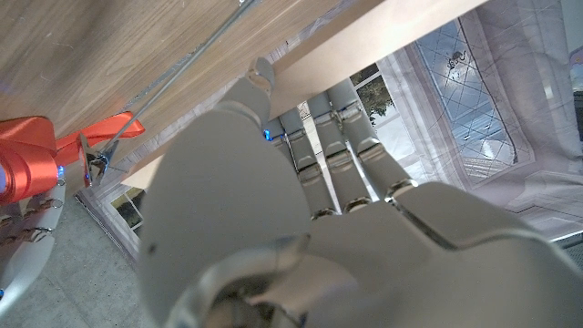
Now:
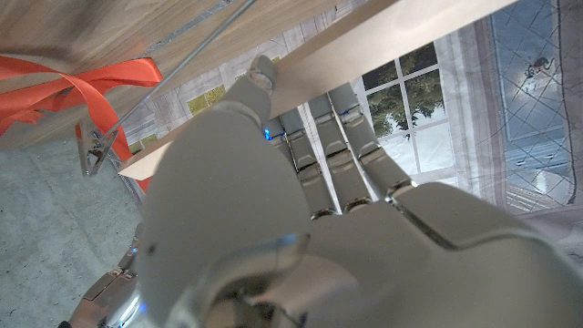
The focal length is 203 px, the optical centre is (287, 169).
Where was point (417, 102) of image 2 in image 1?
[371, 105]
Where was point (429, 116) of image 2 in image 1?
[383, 114]
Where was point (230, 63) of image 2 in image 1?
[204, 104]
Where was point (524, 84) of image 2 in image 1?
[449, 74]
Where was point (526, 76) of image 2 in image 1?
[449, 67]
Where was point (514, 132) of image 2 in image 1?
[454, 113]
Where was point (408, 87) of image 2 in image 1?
[360, 94]
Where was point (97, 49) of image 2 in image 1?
[81, 112]
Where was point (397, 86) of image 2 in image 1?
hidden
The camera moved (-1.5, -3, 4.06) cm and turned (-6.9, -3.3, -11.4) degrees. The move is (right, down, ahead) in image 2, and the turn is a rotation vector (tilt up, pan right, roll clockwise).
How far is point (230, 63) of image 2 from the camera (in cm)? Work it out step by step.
Match in image 1: (204, 104)
Lens distortion: small, but non-square pixels can throw off triangulation
Estimated depth ≈ 59.6 cm
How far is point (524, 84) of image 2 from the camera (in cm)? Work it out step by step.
Match in image 1: (449, 74)
Lens distortion: small, but non-square pixels can throw off triangulation
Estimated depth ≈ 45.4 cm
